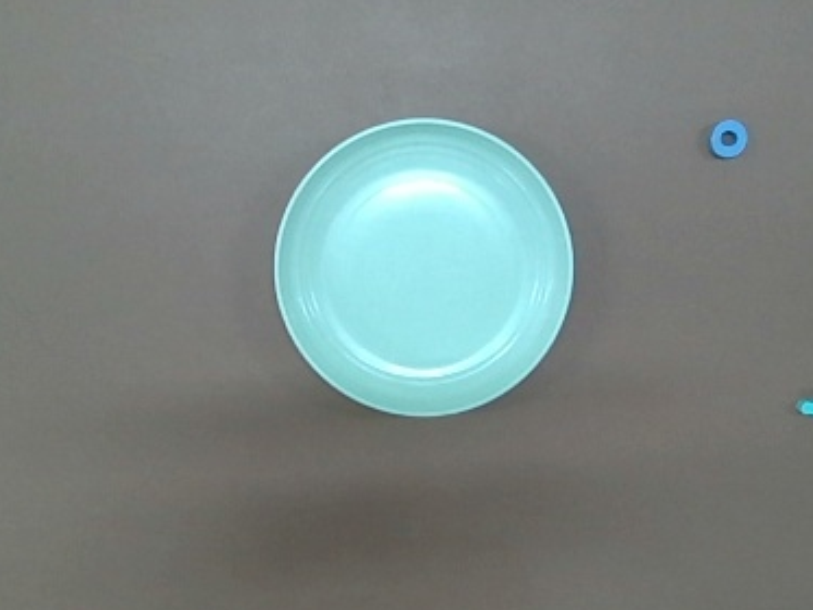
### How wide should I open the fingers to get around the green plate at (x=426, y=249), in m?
about 0.197m

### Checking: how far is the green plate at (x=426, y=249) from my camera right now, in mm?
about 579mm

